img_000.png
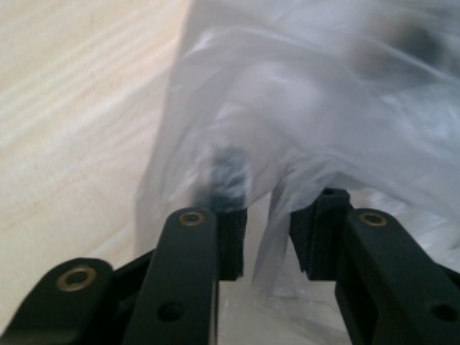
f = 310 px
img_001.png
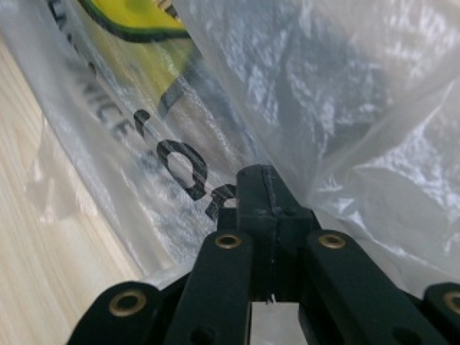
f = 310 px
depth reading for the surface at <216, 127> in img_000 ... 13 cm
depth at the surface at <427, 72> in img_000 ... 14 cm
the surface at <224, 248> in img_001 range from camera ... 7 cm
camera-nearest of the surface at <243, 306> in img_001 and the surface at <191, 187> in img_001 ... the surface at <243, 306> in img_001
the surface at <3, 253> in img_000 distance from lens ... 13 cm
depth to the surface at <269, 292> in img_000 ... 12 cm
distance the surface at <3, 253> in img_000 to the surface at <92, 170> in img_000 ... 5 cm
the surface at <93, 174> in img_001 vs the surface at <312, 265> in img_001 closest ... the surface at <312, 265> in img_001
